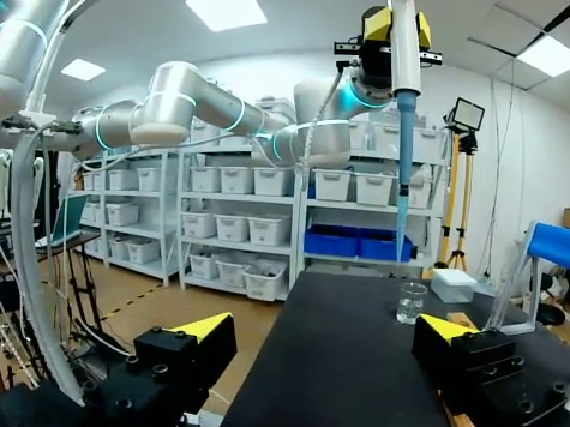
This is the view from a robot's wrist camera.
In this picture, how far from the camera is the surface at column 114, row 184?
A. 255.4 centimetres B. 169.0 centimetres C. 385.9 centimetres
A.
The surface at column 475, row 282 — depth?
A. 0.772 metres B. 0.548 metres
B.
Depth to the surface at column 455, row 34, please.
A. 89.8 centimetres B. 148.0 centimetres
B.
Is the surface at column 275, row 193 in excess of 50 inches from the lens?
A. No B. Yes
B.
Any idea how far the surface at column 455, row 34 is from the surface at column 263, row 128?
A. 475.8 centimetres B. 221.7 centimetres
B.
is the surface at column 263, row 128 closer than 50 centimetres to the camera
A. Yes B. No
B.
